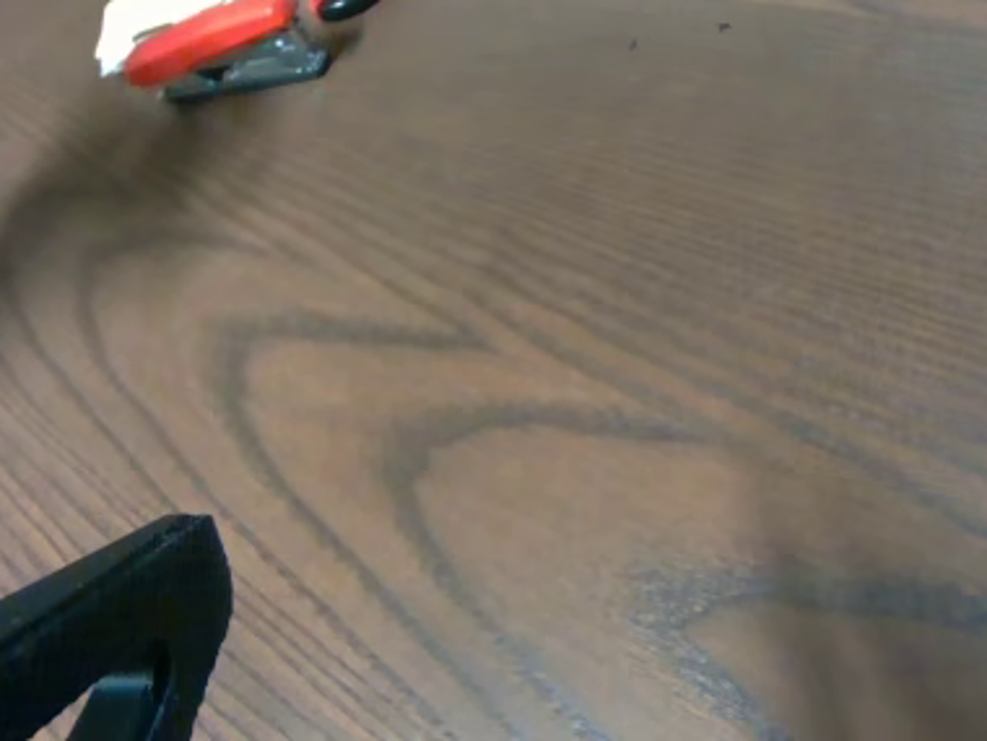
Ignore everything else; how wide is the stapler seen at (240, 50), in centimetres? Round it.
Approx. 4cm.

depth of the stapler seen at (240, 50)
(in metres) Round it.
Approx. 0.40m.

